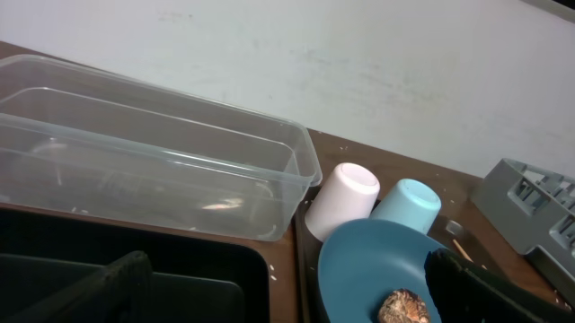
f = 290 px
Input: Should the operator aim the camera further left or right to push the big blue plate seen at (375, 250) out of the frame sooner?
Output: left
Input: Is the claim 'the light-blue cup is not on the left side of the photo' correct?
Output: yes
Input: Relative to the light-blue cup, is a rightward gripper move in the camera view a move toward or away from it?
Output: toward
